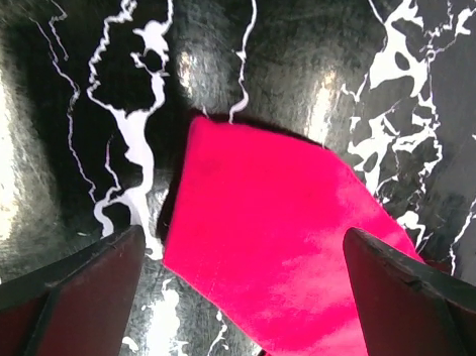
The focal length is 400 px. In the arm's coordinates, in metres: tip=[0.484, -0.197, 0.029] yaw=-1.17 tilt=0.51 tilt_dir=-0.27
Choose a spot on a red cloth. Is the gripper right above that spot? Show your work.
Red cloth: at (269, 202)
Going straight down, the gripper lands at: (240, 233)
Offset right in the image ≈ 0.012 m
Offset up in the image ≈ 0.011 m
Image right, in the arm's axes = (cos(yaw), sin(yaw)) = (cos(-1.17), sin(-1.17)) = (0.390, -0.921)
Image up, in the arm's axes = (-sin(yaw), cos(yaw)) = (0.921, 0.390)
Move = offset right × image right + offset up × image up = 0.012 × (0.390, -0.921) + 0.011 × (0.921, 0.390) = (0.015, -0.007) m
New position = tip + move = (0.484, -0.197) + (0.015, -0.007) = (0.499, -0.204) m
Length of the move = √(0.015² + (-0.007)²) = 0.017 m
Lined up (within 0.02 m)? 0.017 < 0.02, so yes
